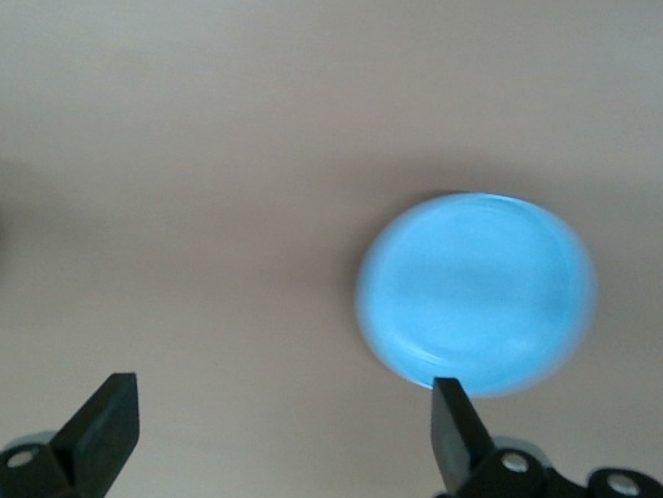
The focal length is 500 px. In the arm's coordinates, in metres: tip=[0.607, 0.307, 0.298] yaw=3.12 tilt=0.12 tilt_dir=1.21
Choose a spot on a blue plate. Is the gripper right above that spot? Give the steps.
Blue plate: at (476, 289)
Where the gripper would land: (320, 194)
Offset right in the image ≈ 0.146 m
Offset up in the image ≈ -0.090 m
Image right, in the arm's axes = (cos(yaw), sin(yaw)) = (cos(3.12), sin(3.12)) = (-1.000, 0.022)
Image up, in the arm's axes = (-sin(yaw), cos(yaw)) = (-0.022, -1.000)
Move = offset right × image right + offset up × image up = 0.146 × (-1.000, 0.022) + (-0.090) × (-0.022, -1.000) = (-0.144, 0.093) m
Goal = tip + move = (0.607, 0.307) + (-0.144, 0.093) = (0.463, 0.400) m
Length of the move = √((-0.144)² + 0.093²) = 0.171 m
Lined up (within 0.02 m)? 0.171 ≥ 0.02, so no
